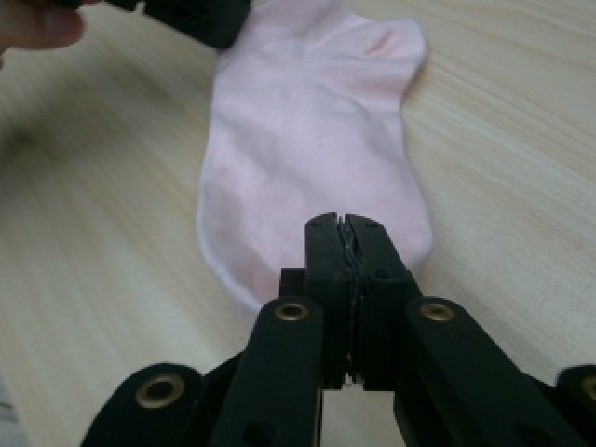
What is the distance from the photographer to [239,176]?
0.530 ft

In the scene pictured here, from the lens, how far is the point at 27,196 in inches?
7.87

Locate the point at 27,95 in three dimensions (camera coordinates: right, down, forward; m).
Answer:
(-0.156, -0.074, 0.234)

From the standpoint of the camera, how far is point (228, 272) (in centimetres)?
13.9

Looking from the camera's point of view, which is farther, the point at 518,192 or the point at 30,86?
the point at 30,86

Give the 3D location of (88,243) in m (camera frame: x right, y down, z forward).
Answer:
(-0.092, 0.009, 0.179)

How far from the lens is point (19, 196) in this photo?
7.91 inches

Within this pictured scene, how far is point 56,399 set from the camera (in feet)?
0.500

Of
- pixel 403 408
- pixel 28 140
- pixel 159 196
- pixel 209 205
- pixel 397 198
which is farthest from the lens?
pixel 28 140

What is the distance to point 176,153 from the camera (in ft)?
0.622

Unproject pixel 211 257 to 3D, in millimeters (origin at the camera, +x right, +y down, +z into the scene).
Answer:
(-31, 12, 145)

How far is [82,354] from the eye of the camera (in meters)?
0.157

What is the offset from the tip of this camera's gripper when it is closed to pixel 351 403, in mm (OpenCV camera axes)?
(6, 49, 15)

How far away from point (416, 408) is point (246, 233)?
3.55 inches

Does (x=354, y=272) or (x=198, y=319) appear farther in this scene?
(x=198, y=319)

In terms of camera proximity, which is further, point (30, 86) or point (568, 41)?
point (30, 86)

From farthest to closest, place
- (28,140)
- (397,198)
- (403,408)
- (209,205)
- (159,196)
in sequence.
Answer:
(28,140) → (159,196) → (209,205) → (397,198) → (403,408)

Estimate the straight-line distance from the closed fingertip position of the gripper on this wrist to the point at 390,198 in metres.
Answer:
0.034

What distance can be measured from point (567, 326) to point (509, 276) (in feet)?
0.072

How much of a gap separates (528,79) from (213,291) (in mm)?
153

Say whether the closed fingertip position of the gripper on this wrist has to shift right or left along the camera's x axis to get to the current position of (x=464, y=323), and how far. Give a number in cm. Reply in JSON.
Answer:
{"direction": "right", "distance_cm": 1.8}

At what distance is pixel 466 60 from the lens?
0.572 ft

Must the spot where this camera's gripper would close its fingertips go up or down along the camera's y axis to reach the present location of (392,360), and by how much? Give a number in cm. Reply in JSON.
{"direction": "down", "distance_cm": 1.8}

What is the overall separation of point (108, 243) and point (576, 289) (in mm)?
179

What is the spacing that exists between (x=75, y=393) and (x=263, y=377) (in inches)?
5.14

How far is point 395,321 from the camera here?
0.077 meters

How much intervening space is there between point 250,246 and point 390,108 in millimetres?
83
